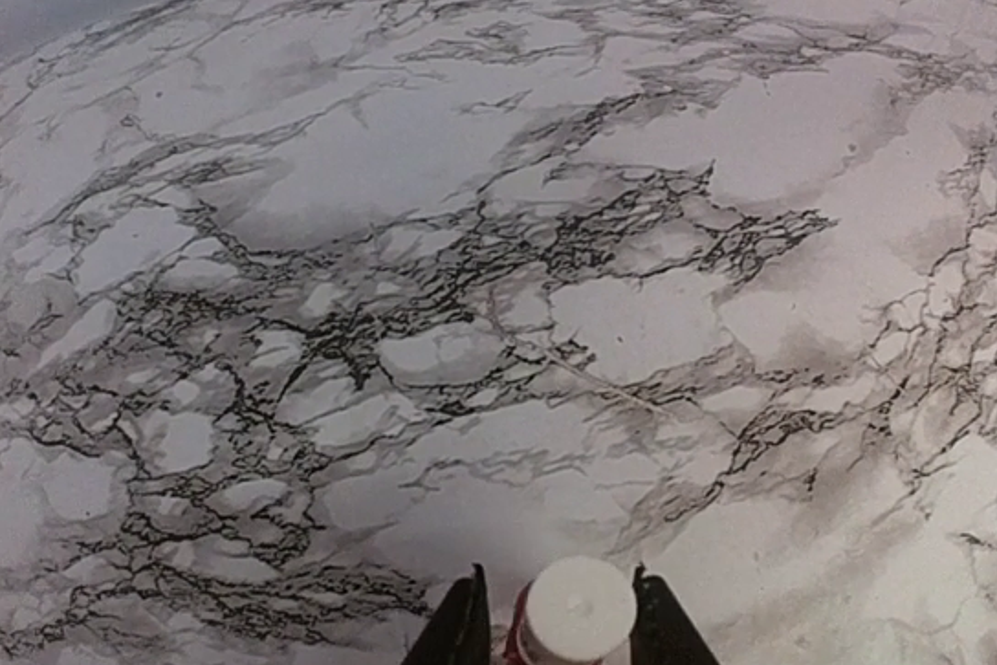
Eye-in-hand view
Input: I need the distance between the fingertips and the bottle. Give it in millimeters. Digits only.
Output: 15
